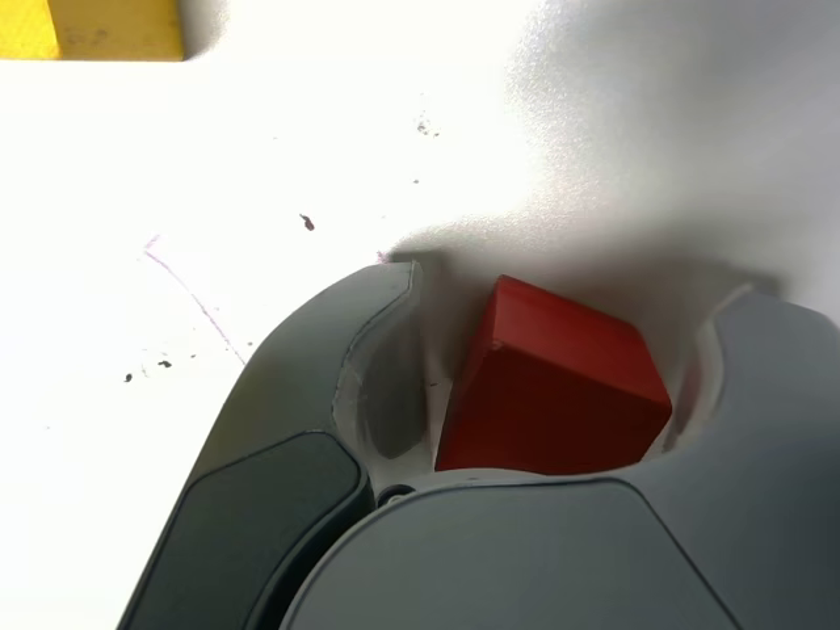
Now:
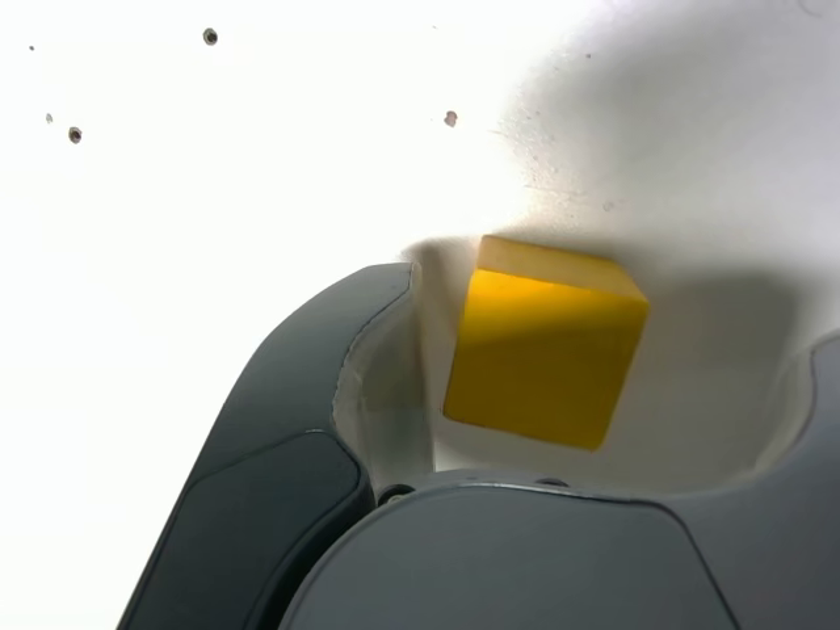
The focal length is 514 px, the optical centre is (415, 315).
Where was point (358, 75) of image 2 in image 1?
out of view
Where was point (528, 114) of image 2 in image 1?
out of view
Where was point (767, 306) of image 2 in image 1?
out of view
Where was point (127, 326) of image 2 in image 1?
out of view
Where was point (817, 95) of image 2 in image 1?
out of view
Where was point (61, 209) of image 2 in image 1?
out of view
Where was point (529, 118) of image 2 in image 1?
out of view
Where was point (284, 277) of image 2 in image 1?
out of view
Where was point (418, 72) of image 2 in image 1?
out of view
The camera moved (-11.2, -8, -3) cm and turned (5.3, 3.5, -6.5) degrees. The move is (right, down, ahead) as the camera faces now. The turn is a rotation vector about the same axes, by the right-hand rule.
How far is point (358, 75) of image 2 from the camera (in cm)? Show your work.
In image 1: out of view, so can't triangulate
Depth by eye ≈ 14.3 cm
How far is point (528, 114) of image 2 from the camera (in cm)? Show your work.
In image 1: out of view, so can't triangulate
Depth by eye ≈ 13.8 cm
